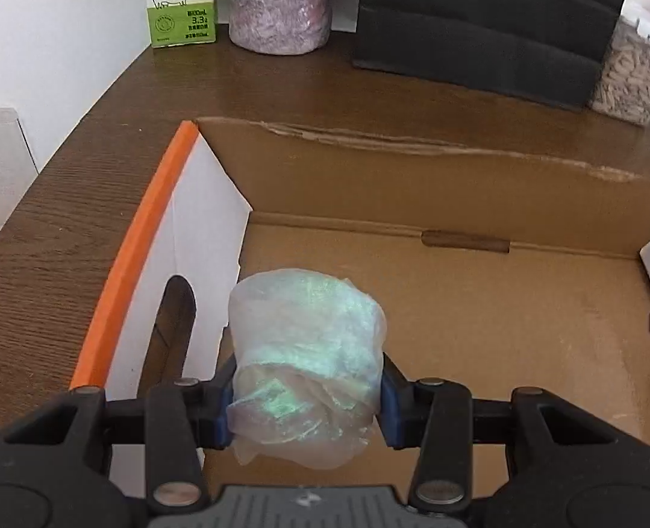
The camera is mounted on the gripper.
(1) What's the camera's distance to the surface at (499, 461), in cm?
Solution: 18.5 centimetres from the camera.
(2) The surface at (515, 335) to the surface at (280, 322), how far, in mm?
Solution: 160 millimetres
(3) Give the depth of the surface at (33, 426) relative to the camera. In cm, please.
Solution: Somewhere near 7.5 centimetres.
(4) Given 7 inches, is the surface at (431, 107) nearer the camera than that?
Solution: no
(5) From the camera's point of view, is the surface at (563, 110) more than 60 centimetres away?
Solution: no
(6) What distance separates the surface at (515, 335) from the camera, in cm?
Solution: Roughly 22.9 centimetres from the viewpoint.
